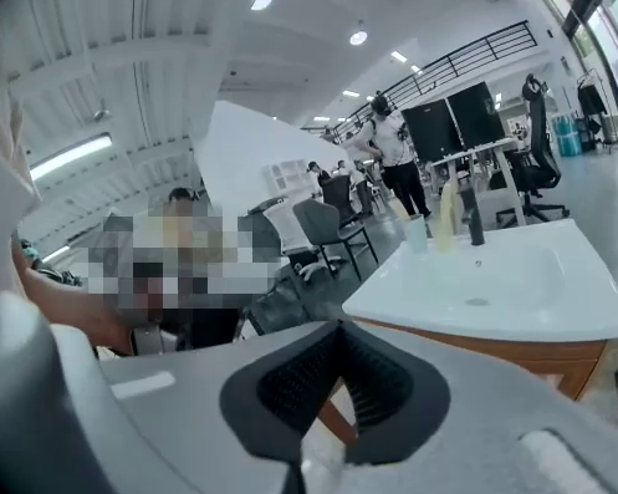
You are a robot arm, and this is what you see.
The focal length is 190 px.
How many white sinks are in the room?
There is one white sink.
Distance of the surface at (356, 265) from the lens (millimeters)?
1600
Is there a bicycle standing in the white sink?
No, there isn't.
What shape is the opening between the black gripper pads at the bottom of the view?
Roughly triangular
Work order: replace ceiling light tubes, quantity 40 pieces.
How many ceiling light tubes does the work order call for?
40 pieces
